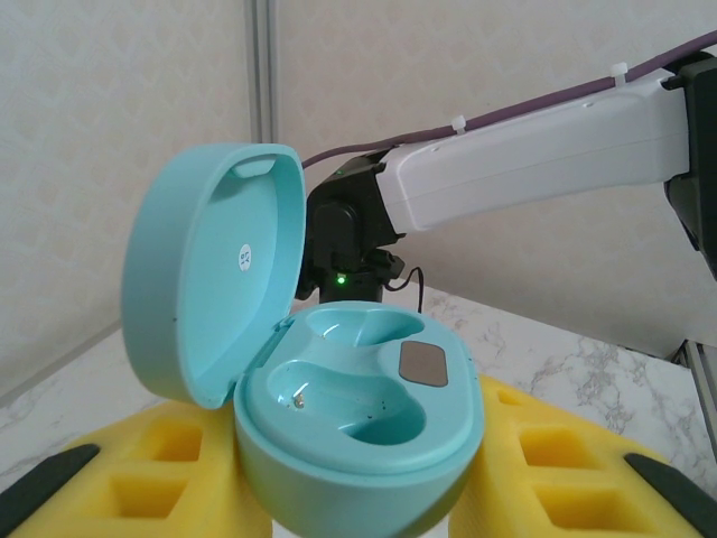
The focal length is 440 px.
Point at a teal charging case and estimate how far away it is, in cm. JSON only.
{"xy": [356, 400], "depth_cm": 7.5}
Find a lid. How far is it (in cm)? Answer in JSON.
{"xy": [215, 249], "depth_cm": 7.7}
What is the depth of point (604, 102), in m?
0.240
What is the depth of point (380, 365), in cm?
7.8
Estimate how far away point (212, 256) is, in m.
0.076
